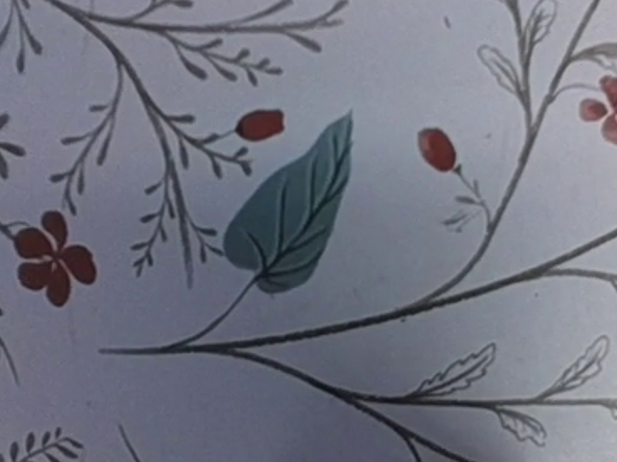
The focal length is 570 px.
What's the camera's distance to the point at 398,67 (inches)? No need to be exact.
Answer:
Approximately 4 inches.
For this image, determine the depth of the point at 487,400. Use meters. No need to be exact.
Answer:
Looks like 0.10 meters.
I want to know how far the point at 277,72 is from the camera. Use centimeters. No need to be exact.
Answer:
Around 10 centimeters.
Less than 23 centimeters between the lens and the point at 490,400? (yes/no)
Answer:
Yes
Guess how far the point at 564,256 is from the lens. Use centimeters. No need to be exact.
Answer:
Roughly 9 centimeters.
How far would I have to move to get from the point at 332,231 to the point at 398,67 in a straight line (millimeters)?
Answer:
About 31 millimeters.
